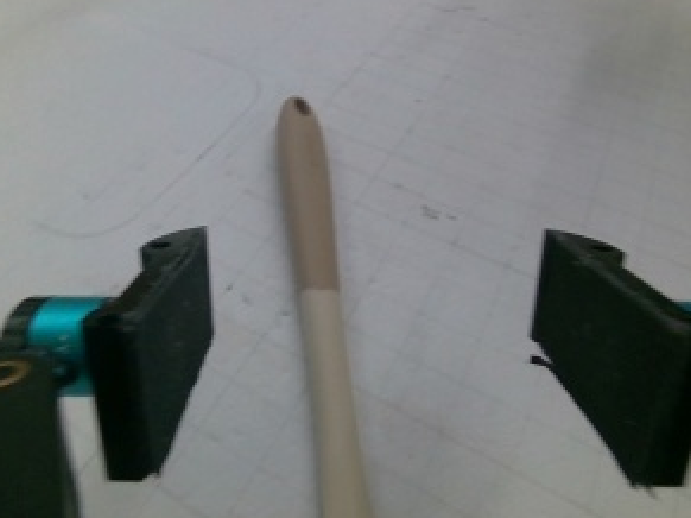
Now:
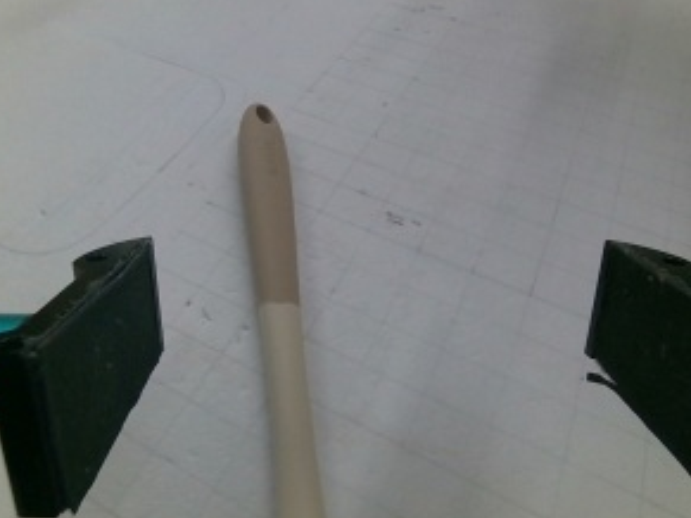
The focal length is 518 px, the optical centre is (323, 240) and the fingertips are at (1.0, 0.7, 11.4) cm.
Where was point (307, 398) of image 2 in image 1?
[347, 383]
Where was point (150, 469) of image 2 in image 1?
[196, 447]
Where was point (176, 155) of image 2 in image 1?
[215, 145]
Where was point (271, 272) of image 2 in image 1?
[312, 260]
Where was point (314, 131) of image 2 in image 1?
[349, 126]
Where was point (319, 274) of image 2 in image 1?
[357, 264]
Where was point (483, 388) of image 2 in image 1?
[519, 379]
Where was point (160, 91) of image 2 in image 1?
[197, 82]
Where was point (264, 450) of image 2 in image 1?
[306, 432]
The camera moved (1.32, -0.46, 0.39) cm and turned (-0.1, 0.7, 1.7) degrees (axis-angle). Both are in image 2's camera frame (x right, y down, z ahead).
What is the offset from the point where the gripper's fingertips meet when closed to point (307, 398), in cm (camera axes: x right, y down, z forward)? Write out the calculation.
Same point in image 1: (347, 383)
Lens distortion: small
With the camera's turn undone = (347, 383) rotated by (0.1, -0.7, -1.7) degrees = (345, 381)
Disparity in x = 345 - 307 = 38 px
Pixels from centre = 345 - 323 = 22 px
Depth = (focal length * move right - pixels from centre * move ahead) / disparity = (518 * 1.32 - 22 * 0.39) / 38 = (683.76 - 8.58) / 38 = 675.18 / 38 = 17.8 cm
Right of the camera = (x - centre x) * depth / focal length = (307 - 323) * 17.8 / 518 = -0.5 cm
Down from the camera = (y - centre y) * depth / focal length = (398 - 240) * 17.8 / 518 = 5.4 cm
From the fingertips = (right, down, depth) - fingertips = (-0.5, 5.4, 17.8) - (1.0, 0.7, 11.4) = (-1.5, 4.7, 6.4) cm
Between the fingers? no
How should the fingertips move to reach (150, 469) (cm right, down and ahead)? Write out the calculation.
Same point in image 1: (196, 447)
Lens distortion: small
With the camera's turn undone = (196, 447) rotated by (0.1, -0.7, -1.7) degrees = (196, 450)
Disparity in x = 196 - 150 = 46 px
Pixels from centre = 196 - 323 = -127 px
Depth = (focal length * move right - pixels from centre * move ahead) / disparity = (518 * 1.32 - (-127) * 0.39) / 46 = (683.76 - (-49.53)) / 46 = 733.29 / 46 = 15.9 cm
Right of the camera = (x - centre x) * depth / focal length = (150 - 323) * 15.9 / 518 = -5.3 cm
Down from the camera = (y - centre y) * depth / focal length = (469 - 240) * 15.9 / 518 = 7.0 cm
From the fingertips = (right, down, depth) - fingertips = (-5.3, 7.0, 15.9) - (1.0, 0.7, 11.4) = (-6.3, 6.3, 4.5) cm
Between the fingers? no
